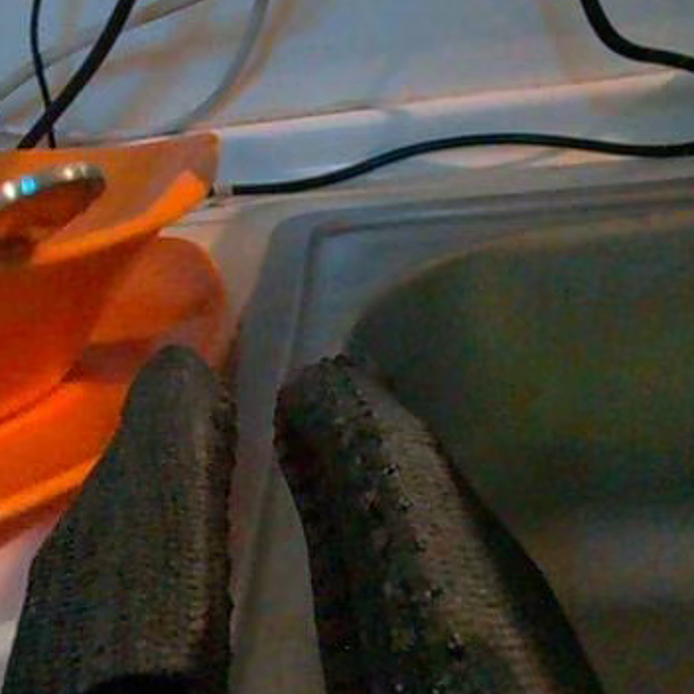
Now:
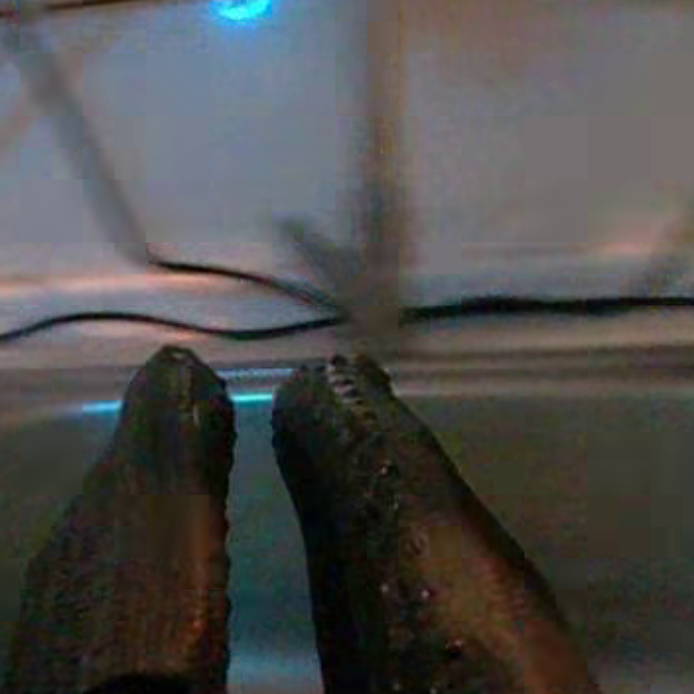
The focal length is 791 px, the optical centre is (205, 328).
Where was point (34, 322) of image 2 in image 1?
[380, 156]
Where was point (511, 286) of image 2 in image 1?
out of view
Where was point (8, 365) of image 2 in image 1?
[382, 203]
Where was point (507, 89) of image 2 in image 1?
out of view
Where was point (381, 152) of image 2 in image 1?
out of view
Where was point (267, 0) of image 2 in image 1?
out of view
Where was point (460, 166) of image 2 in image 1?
out of view
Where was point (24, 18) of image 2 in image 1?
out of view
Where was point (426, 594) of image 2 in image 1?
on the gripper
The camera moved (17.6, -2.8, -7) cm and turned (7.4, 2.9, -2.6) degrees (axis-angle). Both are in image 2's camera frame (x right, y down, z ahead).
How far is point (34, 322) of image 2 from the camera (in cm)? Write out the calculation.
Match in image 1: (380, 156)
Lens distortion: small
Corrected for the turn = (380, 156) rotated by (-7.4, -2.9, 2.6) degrees = (341, 269)
Parallax in x = 341 - 34 = 307 px
Pixels from centre = 341 - 205 = 136 px
Depth = (focal length × move right - pixels from centre × move ahead) / parallax = (791 × 17.6 - 136 × (-7)) / 307 = (13921.6 - (-952)) / 307 = 14873.6 / 307 = 48.4 cm
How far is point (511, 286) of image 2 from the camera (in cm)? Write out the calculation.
Match in image 1: out of view, so can't triangulate
Depth by eye ≈ 44.1 cm
